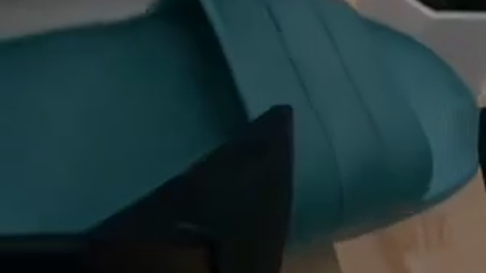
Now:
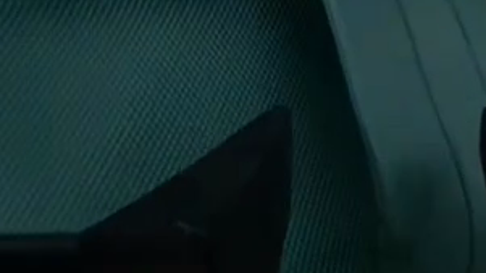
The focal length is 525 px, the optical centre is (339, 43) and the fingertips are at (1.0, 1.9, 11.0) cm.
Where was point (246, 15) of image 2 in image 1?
[157, 45]
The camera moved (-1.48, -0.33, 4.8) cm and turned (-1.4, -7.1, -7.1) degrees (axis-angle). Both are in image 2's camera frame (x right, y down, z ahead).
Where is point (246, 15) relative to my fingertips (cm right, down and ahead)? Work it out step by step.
In image 1: (157, 45)
Lens distortion: small
Corrected for the turn = (157, 45) rotated by (1.4, 7.1, 7.1) degrees = (229, 15)
Disparity in x = 229 - 246 = -17 px
Pixels from centre = 229 - 339 = -110 px
Depth = (focal length * move right - pixels from centre * move ahead) / disparity = (525 * (-1.48) - (-110) * 4.8) / (-17) = (-777 - (-528)) / (-17) = -249 / (-17) = 14.6 cm
Right of the camera = (x - centre x) * depth / focal length = (246 - 339) * 14.6 / 525 = -2.6 cm
Down from the camera = (y - centre y) * depth / focal length = (15 - 43) * 14.6 / 525 = -0.8 cm
Offset = (right, down, depth) - fingertips = (-2.6, -0.8, 14.6) - (1.0, 1.9, 11.0) = (-3.6, -2.7, 3.6) cm
Between the fingers? no
